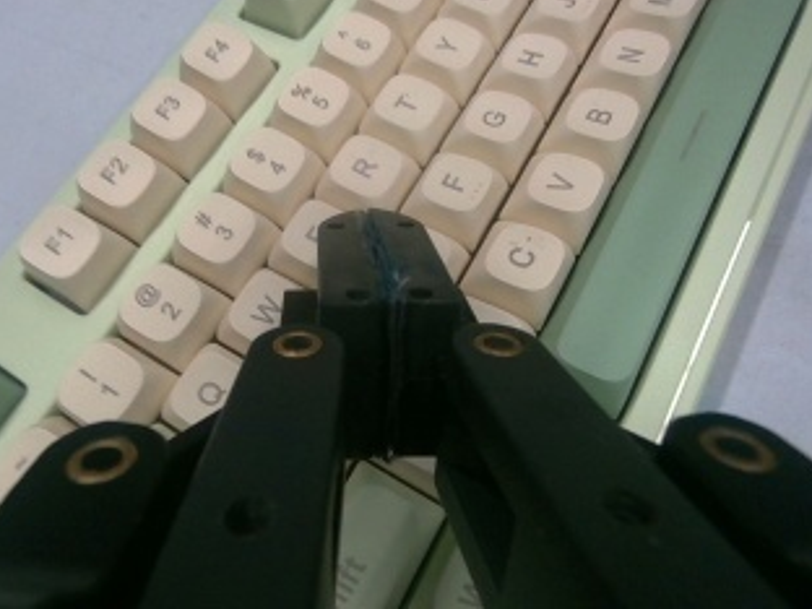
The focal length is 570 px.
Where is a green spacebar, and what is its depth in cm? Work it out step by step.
Location: (610, 311)
Opposite edges: (627, 164), (712, 203)
Apparent size = √((712 - 627)² + (203 - 164)²) = 94 px
Real size ≈ 1.8 cm
Depth = focal length · real size / apparent size = 570 · 1.8 / 94 = 10.9 cm
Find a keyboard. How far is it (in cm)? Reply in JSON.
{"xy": [571, 121], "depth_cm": 11.9}
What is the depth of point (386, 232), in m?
0.09
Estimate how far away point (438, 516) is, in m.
0.10
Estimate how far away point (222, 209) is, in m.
0.12
